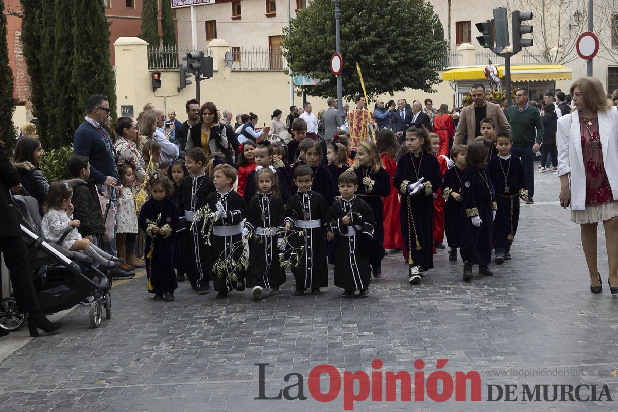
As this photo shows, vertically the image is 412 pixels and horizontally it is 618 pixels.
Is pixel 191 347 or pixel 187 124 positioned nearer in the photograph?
pixel 191 347

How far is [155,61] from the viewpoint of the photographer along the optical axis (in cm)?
3300

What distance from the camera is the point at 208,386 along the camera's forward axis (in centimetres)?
594

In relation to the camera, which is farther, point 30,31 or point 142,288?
point 30,31

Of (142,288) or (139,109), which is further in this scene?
(139,109)

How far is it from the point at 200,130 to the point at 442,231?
3.69 m

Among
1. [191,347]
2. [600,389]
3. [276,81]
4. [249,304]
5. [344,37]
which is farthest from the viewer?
[276,81]

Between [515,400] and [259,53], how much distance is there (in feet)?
107

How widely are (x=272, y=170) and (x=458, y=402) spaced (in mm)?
4394

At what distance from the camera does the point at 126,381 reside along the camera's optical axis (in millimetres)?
6184

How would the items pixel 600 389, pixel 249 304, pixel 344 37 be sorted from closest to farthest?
pixel 600 389 < pixel 249 304 < pixel 344 37

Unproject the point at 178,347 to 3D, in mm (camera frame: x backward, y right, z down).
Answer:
(-7078, -1093, 1188)

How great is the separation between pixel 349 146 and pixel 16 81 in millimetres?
29163

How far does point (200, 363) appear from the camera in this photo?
6535 millimetres

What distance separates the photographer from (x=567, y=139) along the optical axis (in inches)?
327

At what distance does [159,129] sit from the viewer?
40.6 ft

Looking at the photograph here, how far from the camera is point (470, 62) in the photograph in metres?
42.5

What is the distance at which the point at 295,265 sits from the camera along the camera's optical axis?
8930 millimetres

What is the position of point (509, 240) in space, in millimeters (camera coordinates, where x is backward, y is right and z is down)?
(-10578, 2513, 430)

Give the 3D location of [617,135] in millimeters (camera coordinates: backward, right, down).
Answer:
(-8164, 2993, -681)

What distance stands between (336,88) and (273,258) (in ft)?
74.9

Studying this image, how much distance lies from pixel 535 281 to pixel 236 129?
18700 millimetres

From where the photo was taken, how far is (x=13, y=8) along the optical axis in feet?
135
